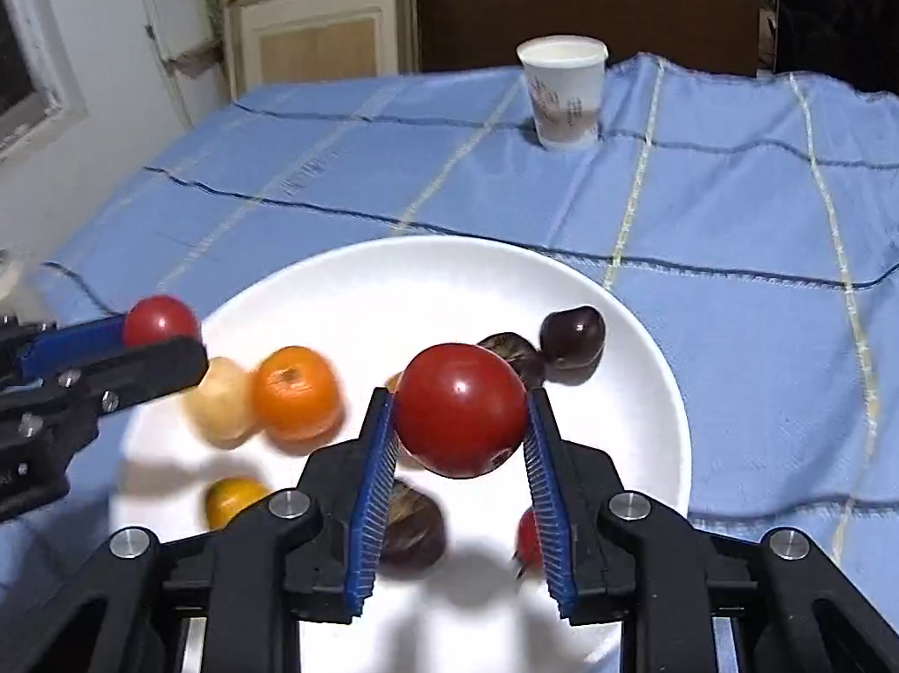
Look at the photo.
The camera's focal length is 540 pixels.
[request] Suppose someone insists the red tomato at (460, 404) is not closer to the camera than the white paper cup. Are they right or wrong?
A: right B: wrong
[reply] B: wrong
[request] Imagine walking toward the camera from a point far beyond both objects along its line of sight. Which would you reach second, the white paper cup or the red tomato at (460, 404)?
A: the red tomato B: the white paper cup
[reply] A: the red tomato
